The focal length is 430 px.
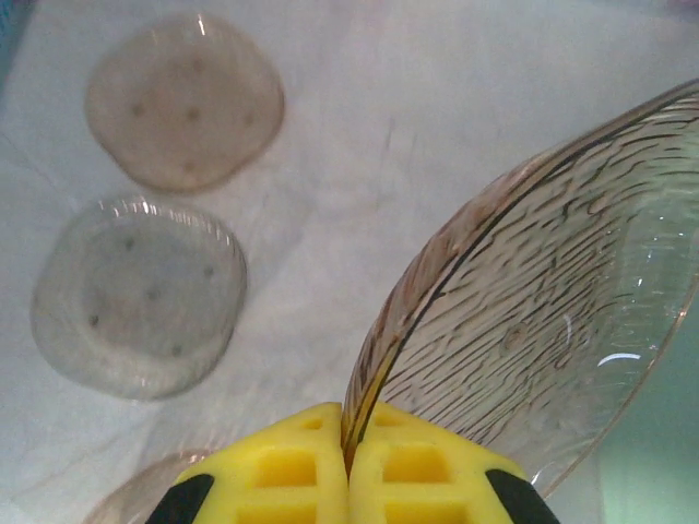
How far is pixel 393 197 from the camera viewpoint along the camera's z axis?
353 millimetres

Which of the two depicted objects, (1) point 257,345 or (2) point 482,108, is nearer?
(1) point 257,345

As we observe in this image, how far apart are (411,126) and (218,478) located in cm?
34.8

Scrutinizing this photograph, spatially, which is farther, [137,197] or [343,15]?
[343,15]

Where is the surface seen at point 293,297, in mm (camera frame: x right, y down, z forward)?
(-39, 26, 332)

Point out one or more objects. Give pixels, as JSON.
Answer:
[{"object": "plate", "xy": [524, 328]}]

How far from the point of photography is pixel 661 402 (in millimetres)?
335

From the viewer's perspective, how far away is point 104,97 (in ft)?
1.15

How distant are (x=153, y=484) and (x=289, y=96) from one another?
318mm

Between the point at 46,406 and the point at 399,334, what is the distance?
33.7 cm

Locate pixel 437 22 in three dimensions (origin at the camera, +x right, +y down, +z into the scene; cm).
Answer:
(8.6, -22.0, 38.7)

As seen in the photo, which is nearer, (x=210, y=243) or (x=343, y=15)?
(x=210, y=243)

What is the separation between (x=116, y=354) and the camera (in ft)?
1.03

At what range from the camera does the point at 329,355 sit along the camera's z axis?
32.6 cm

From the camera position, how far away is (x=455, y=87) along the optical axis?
376 millimetres

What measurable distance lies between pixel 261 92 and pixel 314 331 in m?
0.20

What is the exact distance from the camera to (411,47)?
381 millimetres

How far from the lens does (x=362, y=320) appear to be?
1.090 ft
